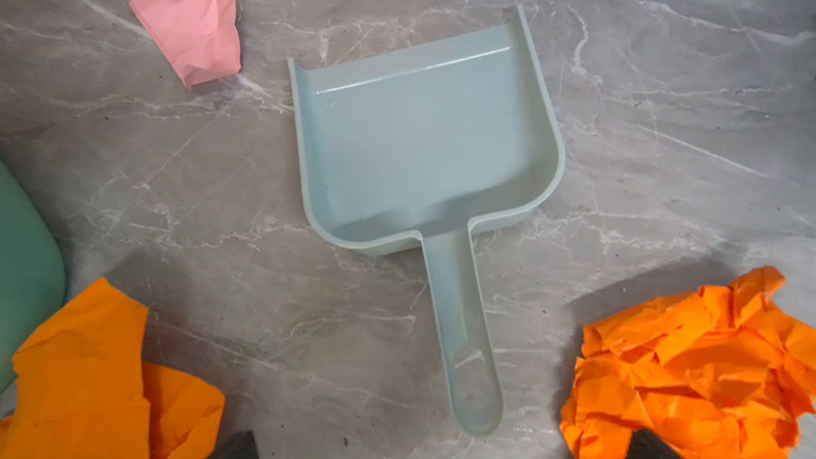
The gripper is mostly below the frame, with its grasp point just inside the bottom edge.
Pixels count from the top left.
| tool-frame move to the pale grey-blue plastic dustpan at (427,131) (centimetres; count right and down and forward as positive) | [-0.6, -4.1, 14.4] |
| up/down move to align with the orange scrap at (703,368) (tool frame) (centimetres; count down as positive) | 2.5 |
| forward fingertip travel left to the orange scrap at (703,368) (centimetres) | 5.1 |
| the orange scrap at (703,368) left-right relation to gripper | right |
